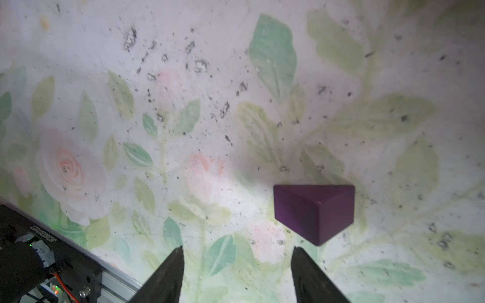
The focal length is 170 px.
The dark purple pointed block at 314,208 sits 5.5 centimeters from the gripper's fingertips.
